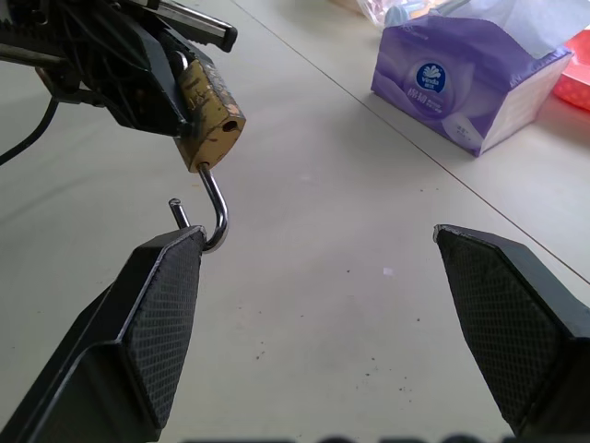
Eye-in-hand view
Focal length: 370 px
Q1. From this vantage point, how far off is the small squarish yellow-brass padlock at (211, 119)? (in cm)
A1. Depth: 10.8 cm.

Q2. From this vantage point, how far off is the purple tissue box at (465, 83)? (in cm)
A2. Depth: 27.0 cm.

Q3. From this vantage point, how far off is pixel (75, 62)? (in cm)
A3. Depth: 11.2 cm.

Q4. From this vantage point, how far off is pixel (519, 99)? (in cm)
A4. Depth: 26.4 cm.

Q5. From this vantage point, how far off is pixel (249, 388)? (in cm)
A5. Depth: 18.2 cm.

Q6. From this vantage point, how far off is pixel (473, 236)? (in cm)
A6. Depth: 8.4 cm.

